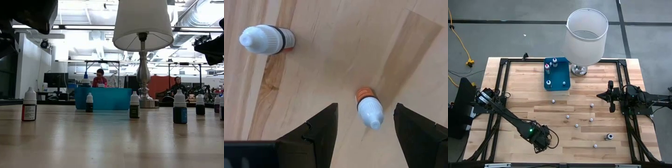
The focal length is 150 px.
Question: Compute the x-y correction (gripper frame, no approach) needed to point the gripper at the white cone cap @ (368, 107). [centimetres] Reply in plain English.
Answer: Translate 0.0 centimeters left and 0.4 centimeters up.

Question: What depth would a depth sensor at the camera report for the white cone cap @ (368, 107)? [centimetres] Reply in plain English.
Answer: The depth is 10.7 centimeters.

